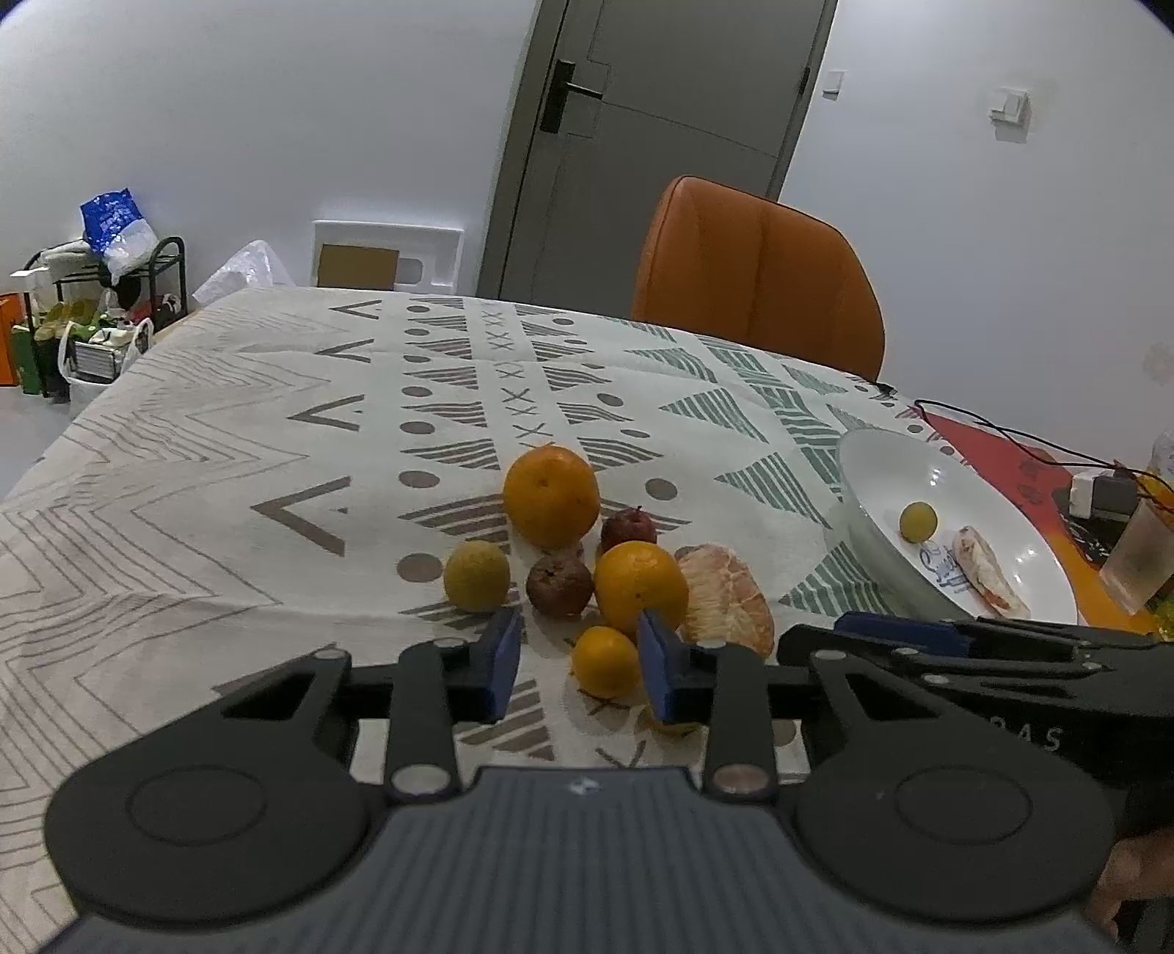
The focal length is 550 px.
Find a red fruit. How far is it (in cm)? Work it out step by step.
Position in the image: (629, 525)
Edges: (601, 533), (653, 523)
Size in the image = sqrt((653 - 601)^2 + (533 - 523)^2) = 53 px
True size: about 2.4 cm
Distance from the camera = focal length * true size / size in the image = 550 * 2.4 / 53 = 24.9 cm
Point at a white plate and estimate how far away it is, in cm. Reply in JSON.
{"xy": [886, 468], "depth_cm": 34.7}
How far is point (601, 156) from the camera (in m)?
1.42
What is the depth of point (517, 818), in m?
0.05
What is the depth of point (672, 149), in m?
1.43
